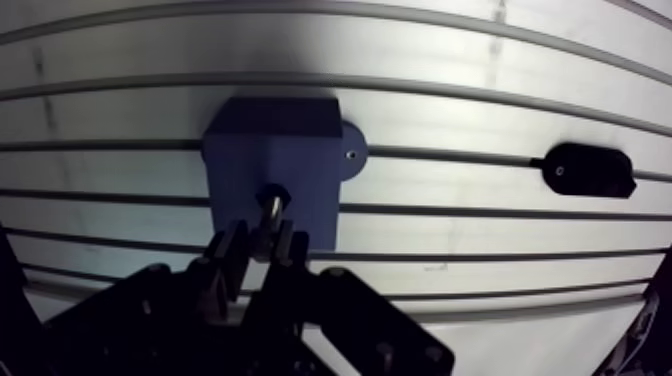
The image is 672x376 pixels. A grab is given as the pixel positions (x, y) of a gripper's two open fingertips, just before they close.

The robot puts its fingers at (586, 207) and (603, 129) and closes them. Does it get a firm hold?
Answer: Yes

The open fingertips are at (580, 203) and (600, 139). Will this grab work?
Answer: Yes

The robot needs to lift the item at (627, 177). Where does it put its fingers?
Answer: [[584, 198], [598, 142]]

